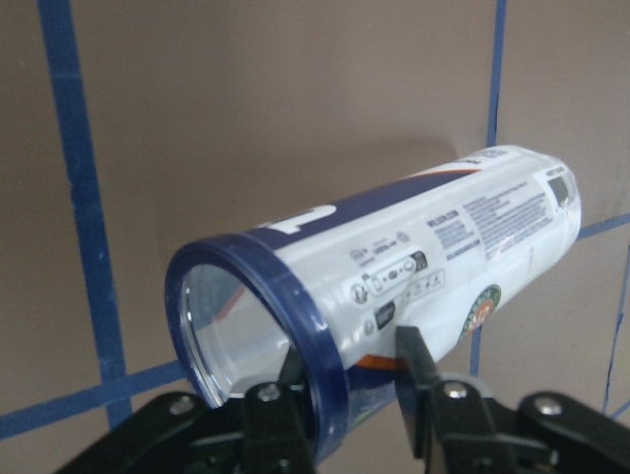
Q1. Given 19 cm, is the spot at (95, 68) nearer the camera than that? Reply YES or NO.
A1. YES

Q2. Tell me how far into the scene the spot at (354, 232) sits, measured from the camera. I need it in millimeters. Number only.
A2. 142

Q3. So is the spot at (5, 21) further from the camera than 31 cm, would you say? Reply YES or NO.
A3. NO

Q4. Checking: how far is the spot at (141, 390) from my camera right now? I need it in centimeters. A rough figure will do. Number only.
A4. 19

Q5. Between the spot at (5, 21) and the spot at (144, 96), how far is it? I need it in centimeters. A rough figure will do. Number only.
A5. 4

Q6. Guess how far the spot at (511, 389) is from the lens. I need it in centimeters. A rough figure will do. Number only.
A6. 38

